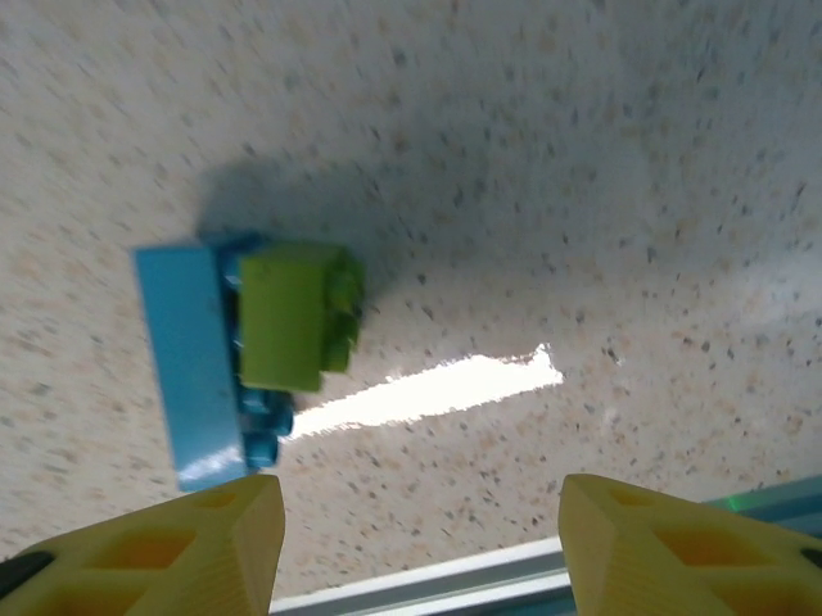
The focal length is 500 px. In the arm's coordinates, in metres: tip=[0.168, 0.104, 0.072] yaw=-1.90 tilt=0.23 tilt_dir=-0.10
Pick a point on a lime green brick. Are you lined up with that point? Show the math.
Lime green brick: at (301, 291)
Spot straight below the gripper: (429, 382)
Gap right in the image ≈ -0.027 m
Gap up in the image ≈ 0.034 m
Image right, in the arm's axes = (cos(yaw), sin(yaw)) = (cos(-1.90), sin(-1.90)) = (-0.323, -0.946)
Image up, in the arm's axes = (-sin(yaw), cos(yaw)) = (0.946, -0.323)
Move = gap right × image right + gap up × image up = -0.027 × (-0.323, -0.946) + 0.034 × (0.946, -0.323) = (0.041, 0.015) m
Goal = tip + move = (0.168, 0.104) + (0.041, 0.015) = (0.209, 0.119) m
Distance to move = √(0.041² + 0.015²) = 0.044 m
Lined up (within 0.02 m)? 0.044 ≥ 0.02, so no
